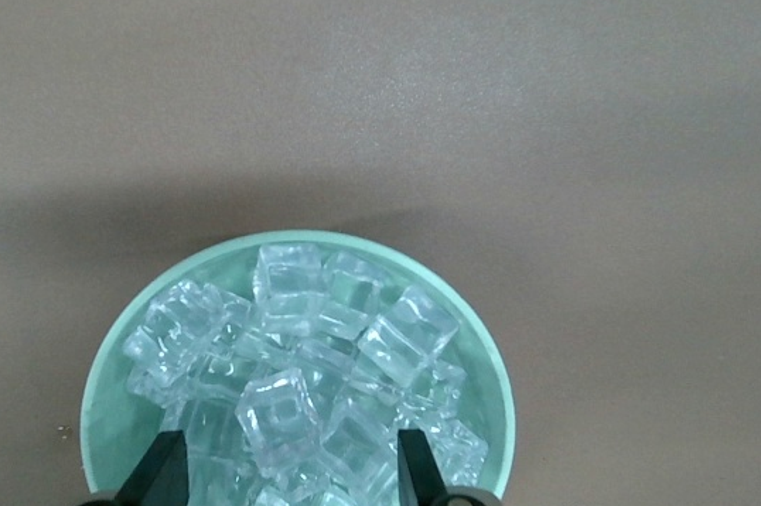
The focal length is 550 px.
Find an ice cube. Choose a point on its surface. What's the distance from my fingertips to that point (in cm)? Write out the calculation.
Where the fingertips would meet: at (291, 454), depth ≈ 16.4 cm
Ice cube: at (275, 412), depth ≈ 18.5 cm
Forward = object depth − fingertip depth = 18.5 − 16.4 = 2.1 cm
Right of the fingertips ≈ -0.7 cm
Down from the fingertips ≈ -0.7 cm
Total distance = √(forward² + right² + down²) = √(2.1² + (-0.7)² + (-0.7)²) = 2.3 cm
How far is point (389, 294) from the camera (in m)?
0.171
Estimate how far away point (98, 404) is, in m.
0.169
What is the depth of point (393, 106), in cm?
20.2
